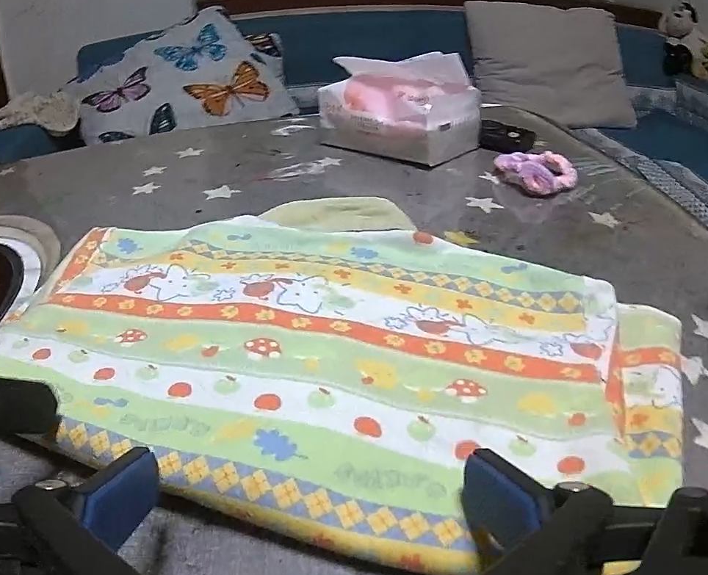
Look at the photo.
Could you estimate how much farther the spot at pixel (391, 166) is from the camera than the spot at pixel (387, 422)? No need to be exact. Say it as you would aloud.
Answer:
twenty-six centimetres
Quick sanity check: the spot at pixel (117, 5) more than 300 centimetres out from the camera?
Answer:
no
Which one is more distant from the lens: the spot at pixel (544, 360) or the spot at pixel (590, 293)?
Answer:
the spot at pixel (590, 293)
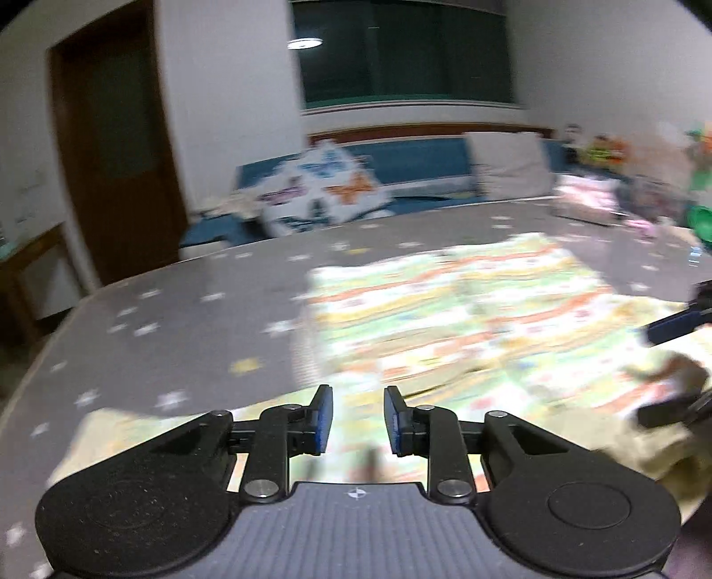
Could you estimate how much farther the spot at pixel (449, 109) is from the camera than the spot at pixel (236, 151)? No need to be exact. Say it as you would aloud.
Answer:
fifty-six centimetres
Quick sanity check: the spot at pixel (324, 236) more than 100 centimetres out from the camera?
Answer:
no
Which one is more distant from the lens: the spot at pixel (435, 359) or the spot at pixel (416, 152)?
Answer:
the spot at pixel (416, 152)
